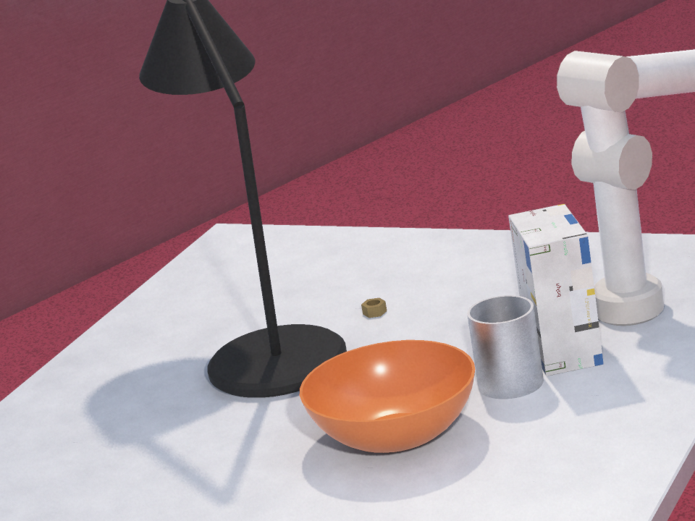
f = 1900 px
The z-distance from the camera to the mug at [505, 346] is 2.00 m.
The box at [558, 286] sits 2.02 m from the camera.
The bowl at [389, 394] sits 2.05 m from the camera.
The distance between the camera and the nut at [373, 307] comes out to 2.27 m.
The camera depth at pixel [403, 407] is 2.04 m.
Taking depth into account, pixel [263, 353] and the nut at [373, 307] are 0.16 m apart.
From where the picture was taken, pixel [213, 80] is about 2.14 m away.
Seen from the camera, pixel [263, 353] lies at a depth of 2.19 m.
